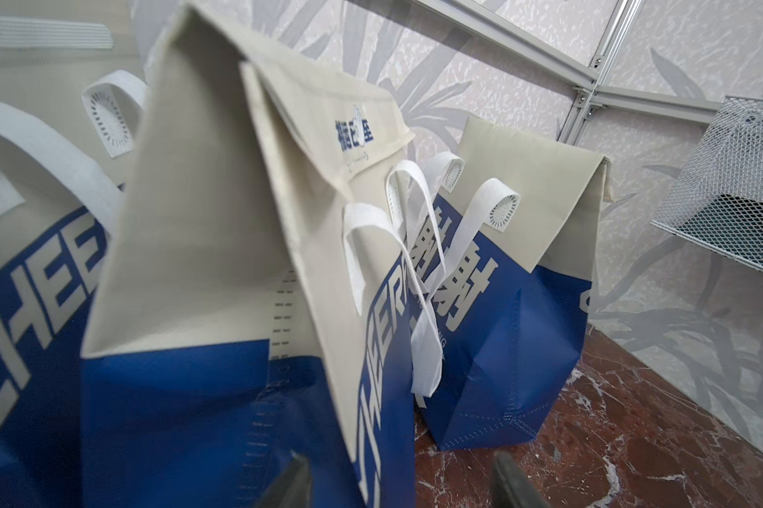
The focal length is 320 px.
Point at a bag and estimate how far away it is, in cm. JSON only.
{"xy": [510, 299], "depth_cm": 23.6}
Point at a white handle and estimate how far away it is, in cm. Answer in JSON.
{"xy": [494, 191], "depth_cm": 24.2}
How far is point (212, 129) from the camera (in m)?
0.07
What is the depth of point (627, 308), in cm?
66.9
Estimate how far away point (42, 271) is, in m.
0.13
